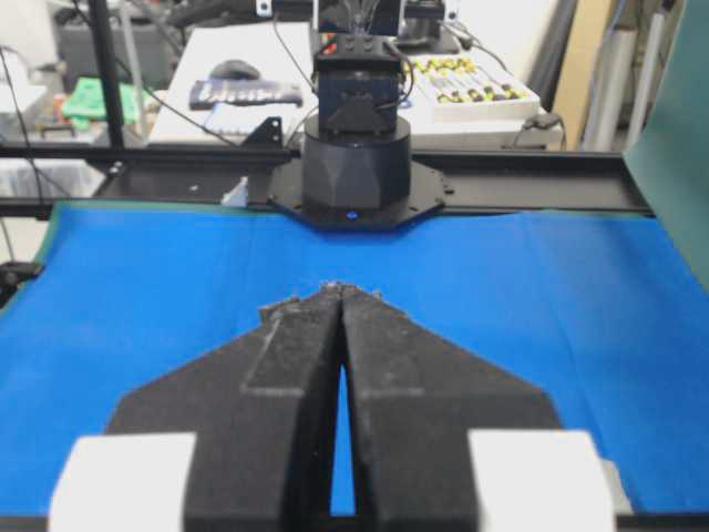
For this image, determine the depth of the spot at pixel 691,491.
492 mm.

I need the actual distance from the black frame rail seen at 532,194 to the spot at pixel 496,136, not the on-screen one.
359 mm.

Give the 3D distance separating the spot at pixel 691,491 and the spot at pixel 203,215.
559 mm.

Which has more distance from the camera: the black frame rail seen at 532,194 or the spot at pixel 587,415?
The black frame rail seen at 532,194.

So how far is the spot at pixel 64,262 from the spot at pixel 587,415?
515 mm.

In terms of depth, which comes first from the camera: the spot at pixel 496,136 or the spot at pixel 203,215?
The spot at pixel 203,215.

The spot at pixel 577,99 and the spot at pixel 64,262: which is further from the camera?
The spot at pixel 577,99.

